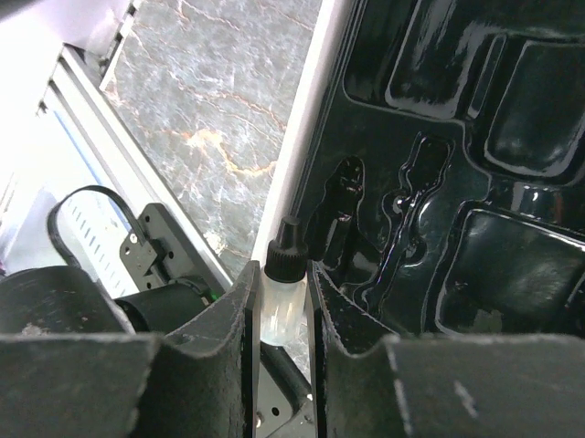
Q1. Looking at this photo, what's the depth of the spot at pixel [576, 268]? Answer in mm. Return JSON.
A1. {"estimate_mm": 125}

Q2. Give me the range from the camera to the spot at pixel [127, 72]. Answer in mm. Return JSON.
A2. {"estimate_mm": 321}

Q3. Determine whether the spot at pixel [331, 119] is positioned at a distance of less than 90 mm from the camera. Return JSON.
A3. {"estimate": false}

